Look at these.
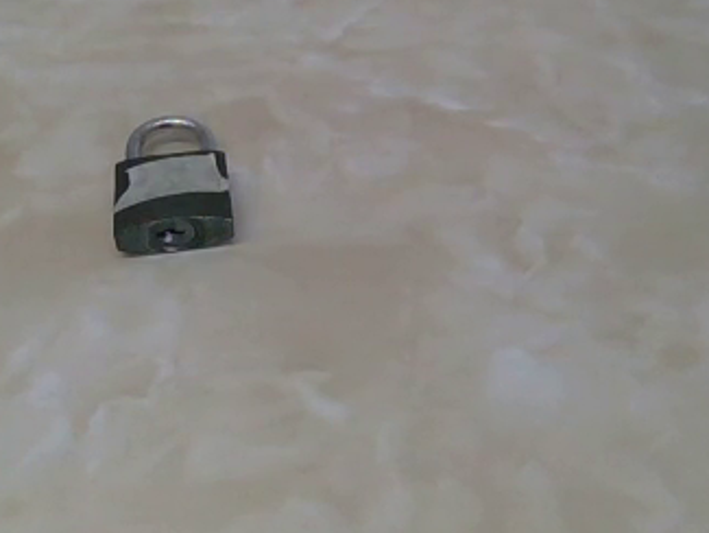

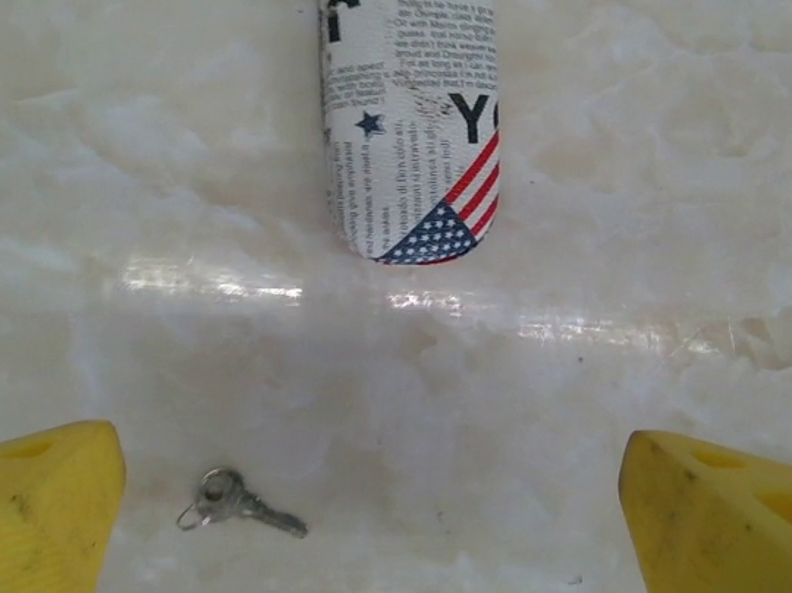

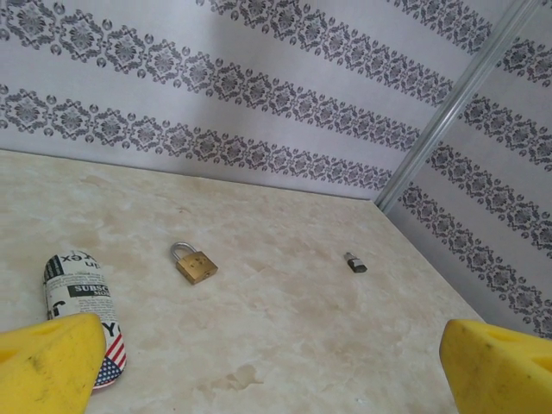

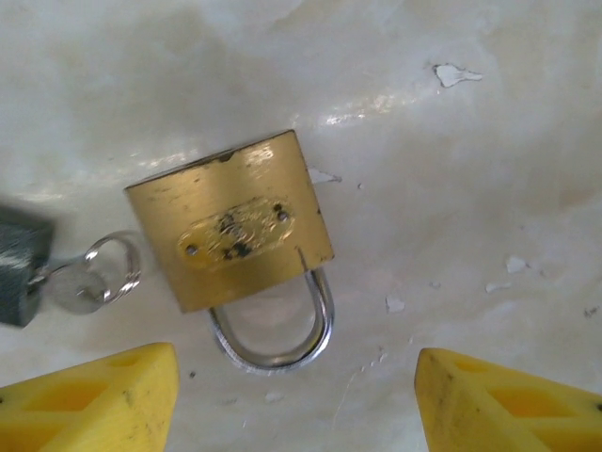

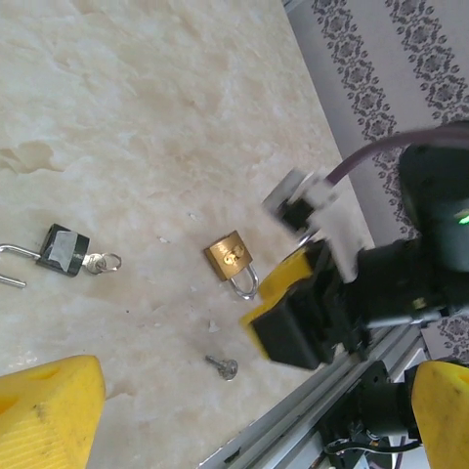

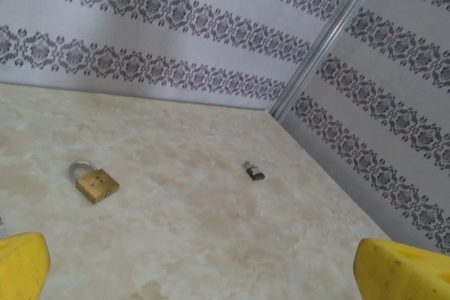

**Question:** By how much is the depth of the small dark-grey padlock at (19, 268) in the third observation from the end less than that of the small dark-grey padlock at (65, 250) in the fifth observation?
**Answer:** 7 inches.

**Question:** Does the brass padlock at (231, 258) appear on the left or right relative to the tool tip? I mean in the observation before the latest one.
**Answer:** Left.

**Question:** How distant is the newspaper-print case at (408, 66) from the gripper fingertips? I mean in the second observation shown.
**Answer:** 5 inches.

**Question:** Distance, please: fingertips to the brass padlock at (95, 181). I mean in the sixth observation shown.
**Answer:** 15 inches.

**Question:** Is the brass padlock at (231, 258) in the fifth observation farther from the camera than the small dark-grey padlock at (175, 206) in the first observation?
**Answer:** Yes.

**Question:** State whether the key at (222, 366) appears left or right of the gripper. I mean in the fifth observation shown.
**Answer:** Left.

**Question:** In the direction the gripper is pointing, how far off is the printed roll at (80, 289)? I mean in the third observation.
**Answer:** 8 inches.

